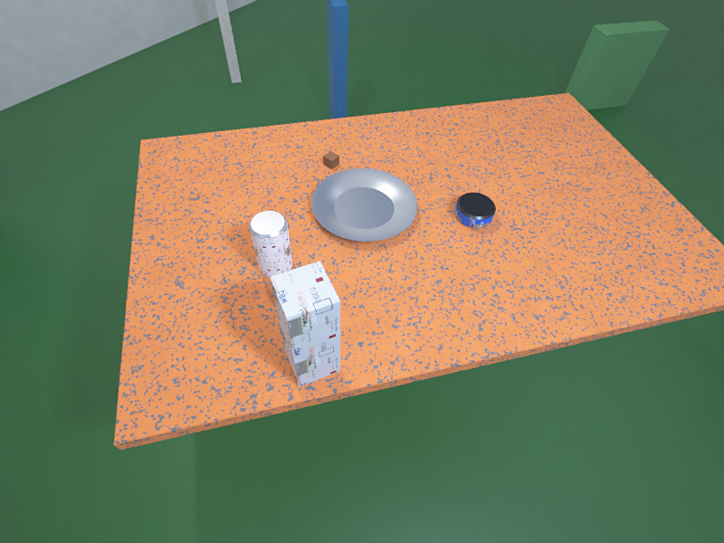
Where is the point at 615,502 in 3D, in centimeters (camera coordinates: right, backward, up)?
(81.2, -138.2, -74.0)

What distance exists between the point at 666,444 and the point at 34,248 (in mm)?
2651

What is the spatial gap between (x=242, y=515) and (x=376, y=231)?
3.296 ft

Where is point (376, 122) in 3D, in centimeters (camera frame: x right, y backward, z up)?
(4.1, -117.6, 40.6)

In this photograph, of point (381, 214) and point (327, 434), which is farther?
point (327, 434)

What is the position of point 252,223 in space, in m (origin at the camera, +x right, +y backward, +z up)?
(-0.193, -0.759, 0.085)

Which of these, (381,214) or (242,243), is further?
(381,214)

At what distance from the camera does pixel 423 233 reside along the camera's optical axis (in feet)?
3.040

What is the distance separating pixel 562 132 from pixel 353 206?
0.653 m

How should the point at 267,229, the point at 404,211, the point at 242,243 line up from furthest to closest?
the point at 404,211 → the point at 242,243 → the point at 267,229

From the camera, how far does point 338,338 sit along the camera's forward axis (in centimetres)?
63.5

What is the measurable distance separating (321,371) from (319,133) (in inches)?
27.01

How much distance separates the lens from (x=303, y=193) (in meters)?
0.991

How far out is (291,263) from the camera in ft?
2.778

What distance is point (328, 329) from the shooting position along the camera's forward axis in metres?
0.603

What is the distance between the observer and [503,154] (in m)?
1.111

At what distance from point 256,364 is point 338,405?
88.2 centimetres

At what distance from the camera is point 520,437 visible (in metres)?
1.497

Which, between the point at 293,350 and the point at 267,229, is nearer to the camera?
the point at 293,350

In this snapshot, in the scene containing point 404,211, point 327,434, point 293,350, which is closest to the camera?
point 293,350

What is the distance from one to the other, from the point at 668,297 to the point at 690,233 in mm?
219

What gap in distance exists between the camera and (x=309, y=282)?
0.576 m

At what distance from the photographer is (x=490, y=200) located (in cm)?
94.9
